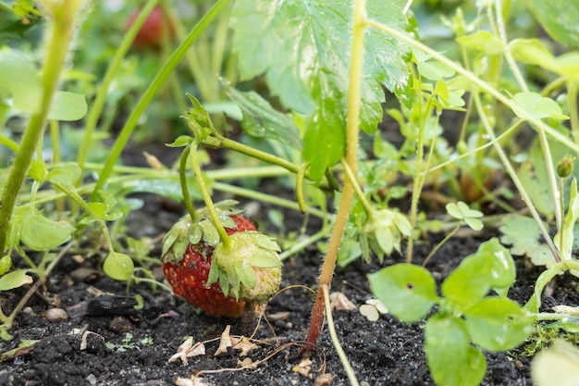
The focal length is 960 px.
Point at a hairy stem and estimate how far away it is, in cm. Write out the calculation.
Location: (208, 198)
Endpoints: (190, 145), (226, 247)
Size in pixels = √((226 − 190)² + (247 − 145)²) = 108 px
Physical size ≈ 3.1 cm
Depth = focal length × physical size / size in pixels = 960 × 3.1 / 108 = 27.6 cm
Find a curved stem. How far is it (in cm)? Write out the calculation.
Location: (515, 178)
Endpoints: (473, 94), (558, 261)
Size in pixels = √((558 − 473)² + (261 − 94)²) = 187 px
Physical size ≈ 6.2 cm
Depth = focal length × physical size / size in pixels = 960 × 6.2 / 187 = 31.8 cm
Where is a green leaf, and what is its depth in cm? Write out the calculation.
Location: (325, 132)
Endpoints: (318, 182), (325, 75)
Size in pixels = √((325 − 318)² + (182 − 75)²) = 107 px
Physical size ≈ 3.0 cm
Depth = focal length × physical size / size in pixels = 960 × 3.0 / 107 = 26.9 cm
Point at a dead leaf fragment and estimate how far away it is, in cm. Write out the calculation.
Location: (188, 350)
Endpoints: (169, 359), (203, 344)
Size in pixels = √((203 − 169)² + (359 − 344)²) = 37 px
Physical size ≈ 1.1 cm
Depth = focal length × physical size / size in pixels = 960 × 1.1 / 37 = 28.5 cm
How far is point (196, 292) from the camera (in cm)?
29.9
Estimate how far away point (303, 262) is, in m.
0.37
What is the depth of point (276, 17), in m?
0.27
